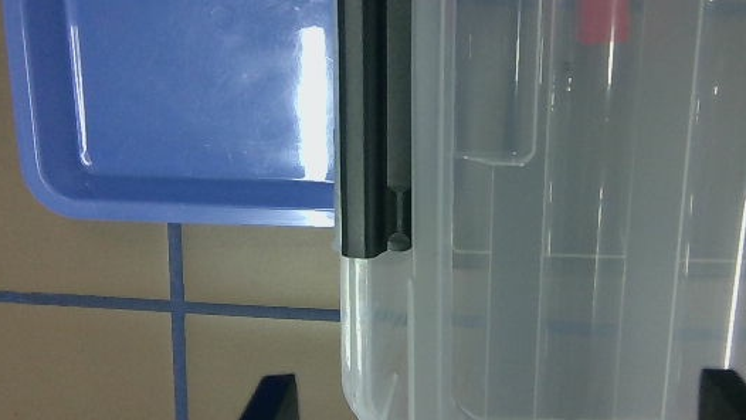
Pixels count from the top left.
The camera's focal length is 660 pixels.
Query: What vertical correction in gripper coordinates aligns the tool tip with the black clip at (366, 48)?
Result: Up by 3.4 inches.
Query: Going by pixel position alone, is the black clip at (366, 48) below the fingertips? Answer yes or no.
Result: No.
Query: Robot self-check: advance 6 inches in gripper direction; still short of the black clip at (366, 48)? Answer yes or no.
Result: No.
